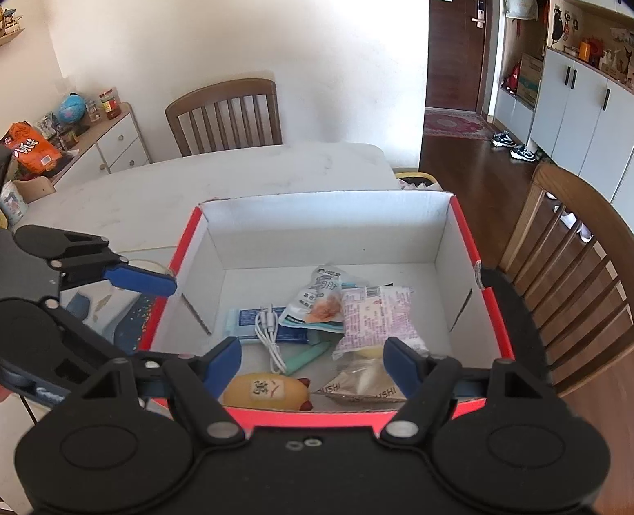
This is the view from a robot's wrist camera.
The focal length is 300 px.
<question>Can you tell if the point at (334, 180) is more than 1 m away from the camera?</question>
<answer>No</answer>
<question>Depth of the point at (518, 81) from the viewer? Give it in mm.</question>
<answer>1793 mm</answer>
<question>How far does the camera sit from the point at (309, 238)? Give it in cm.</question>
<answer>35 cm</answer>
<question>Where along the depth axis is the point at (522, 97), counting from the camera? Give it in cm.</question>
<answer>181 cm</answer>
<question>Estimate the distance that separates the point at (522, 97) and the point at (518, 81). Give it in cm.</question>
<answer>15 cm</answer>
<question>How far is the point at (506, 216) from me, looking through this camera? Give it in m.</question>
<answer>1.55 m</answer>
